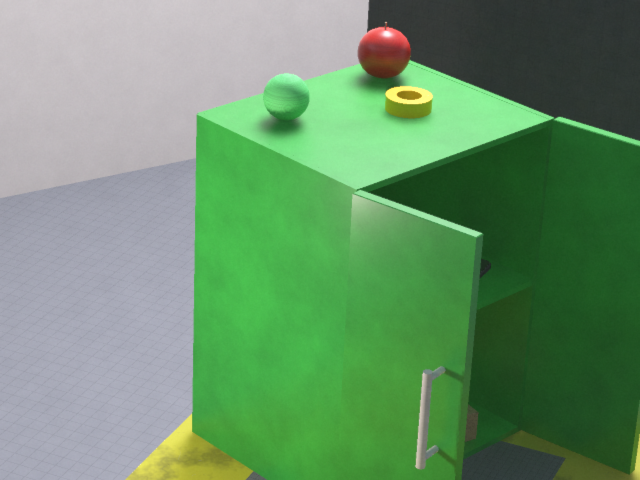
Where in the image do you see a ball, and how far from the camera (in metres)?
(286, 96), 2.251 metres

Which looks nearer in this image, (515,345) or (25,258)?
(515,345)

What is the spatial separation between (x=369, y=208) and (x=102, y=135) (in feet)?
10.137

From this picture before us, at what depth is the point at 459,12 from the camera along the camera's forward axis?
2.784 meters

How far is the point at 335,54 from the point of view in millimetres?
5424

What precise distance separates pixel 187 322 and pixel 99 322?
0.679 feet

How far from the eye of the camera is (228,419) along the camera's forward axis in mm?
2422

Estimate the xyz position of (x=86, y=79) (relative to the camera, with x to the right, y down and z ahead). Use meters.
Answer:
(-0.624, -0.429, 5.010)

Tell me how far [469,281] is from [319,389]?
0.307 m

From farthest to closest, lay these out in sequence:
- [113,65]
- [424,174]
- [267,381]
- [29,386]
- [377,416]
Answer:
[113,65]
[29,386]
[424,174]
[267,381]
[377,416]

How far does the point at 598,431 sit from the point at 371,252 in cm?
50.7

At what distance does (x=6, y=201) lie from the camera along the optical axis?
4996 mm

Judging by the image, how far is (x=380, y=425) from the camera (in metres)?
2.197

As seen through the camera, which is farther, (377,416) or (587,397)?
(587,397)

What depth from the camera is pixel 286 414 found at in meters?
2.327

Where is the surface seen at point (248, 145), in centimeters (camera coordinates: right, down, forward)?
(-8.5, -11.3, 223.4)

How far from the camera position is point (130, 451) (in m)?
3.928

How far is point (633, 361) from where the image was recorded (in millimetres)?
2374
